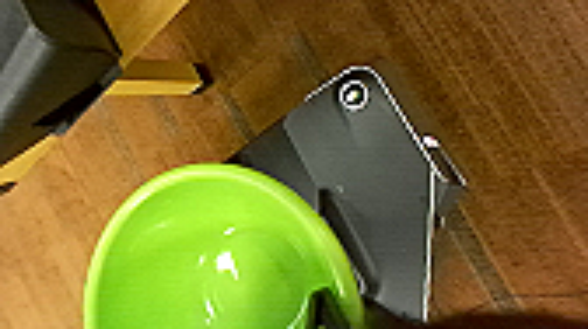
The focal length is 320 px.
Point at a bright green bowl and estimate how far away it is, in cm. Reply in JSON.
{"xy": [218, 250], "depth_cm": 16.7}
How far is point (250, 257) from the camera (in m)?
0.163
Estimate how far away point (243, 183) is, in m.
0.138
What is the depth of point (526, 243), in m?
0.780
